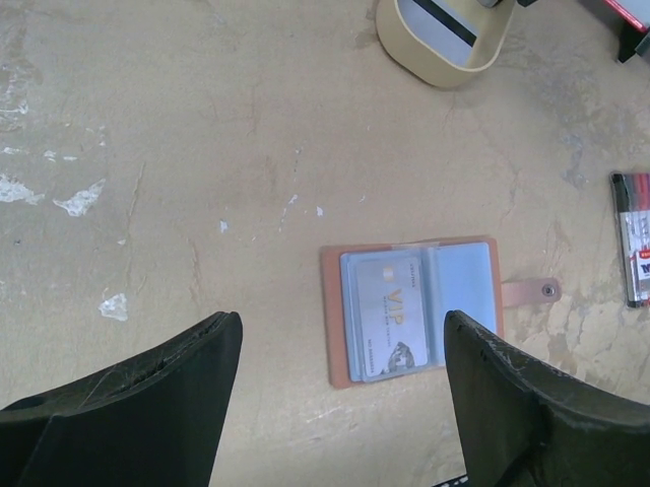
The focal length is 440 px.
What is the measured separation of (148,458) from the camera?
8.6 centimetres

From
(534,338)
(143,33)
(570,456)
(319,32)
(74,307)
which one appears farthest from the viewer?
(534,338)

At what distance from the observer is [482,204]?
37.8cm

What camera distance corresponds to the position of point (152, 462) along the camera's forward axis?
0.088 metres

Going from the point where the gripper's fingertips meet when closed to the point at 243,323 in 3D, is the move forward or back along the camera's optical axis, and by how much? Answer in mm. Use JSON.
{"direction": "forward", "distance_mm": 161}

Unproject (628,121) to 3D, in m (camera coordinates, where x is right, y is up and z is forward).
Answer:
(0.332, 0.134, 0.447)

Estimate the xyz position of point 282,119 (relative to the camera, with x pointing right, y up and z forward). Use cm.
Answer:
(-3.0, 9.2, 33.0)

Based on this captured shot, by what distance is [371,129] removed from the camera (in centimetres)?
35.1

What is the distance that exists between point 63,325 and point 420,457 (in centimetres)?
27.2

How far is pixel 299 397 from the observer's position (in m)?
0.316

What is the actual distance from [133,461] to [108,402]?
0.015 meters

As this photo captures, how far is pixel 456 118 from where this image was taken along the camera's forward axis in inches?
14.85

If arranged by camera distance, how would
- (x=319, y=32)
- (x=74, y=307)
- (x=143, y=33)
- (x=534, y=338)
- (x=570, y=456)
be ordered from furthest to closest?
1. (x=534, y=338)
2. (x=319, y=32)
3. (x=143, y=33)
4. (x=74, y=307)
5. (x=570, y=456)

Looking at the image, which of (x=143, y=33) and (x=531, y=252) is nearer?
(x=143, y=33)

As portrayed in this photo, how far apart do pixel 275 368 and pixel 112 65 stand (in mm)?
231

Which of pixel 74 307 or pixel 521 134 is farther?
pixel 521 134

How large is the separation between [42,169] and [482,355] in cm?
28.5

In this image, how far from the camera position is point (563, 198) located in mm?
408

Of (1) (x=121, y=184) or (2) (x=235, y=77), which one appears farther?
(2) (x=235, y=77)

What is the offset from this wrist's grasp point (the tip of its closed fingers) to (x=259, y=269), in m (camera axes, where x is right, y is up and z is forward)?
(-0.051, 0.008, 0.167)

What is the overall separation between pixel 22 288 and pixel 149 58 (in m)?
0.166

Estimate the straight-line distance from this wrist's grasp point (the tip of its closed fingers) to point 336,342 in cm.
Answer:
18.2

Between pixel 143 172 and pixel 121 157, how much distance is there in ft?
0.053

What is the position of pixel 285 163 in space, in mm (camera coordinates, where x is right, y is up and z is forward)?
(-28, 59, 327)

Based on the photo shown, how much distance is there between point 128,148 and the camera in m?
0.296

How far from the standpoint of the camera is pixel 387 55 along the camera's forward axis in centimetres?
36.1

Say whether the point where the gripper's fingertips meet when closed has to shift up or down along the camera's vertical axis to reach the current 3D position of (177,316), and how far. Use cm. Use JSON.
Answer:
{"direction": "down", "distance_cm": 2.1}
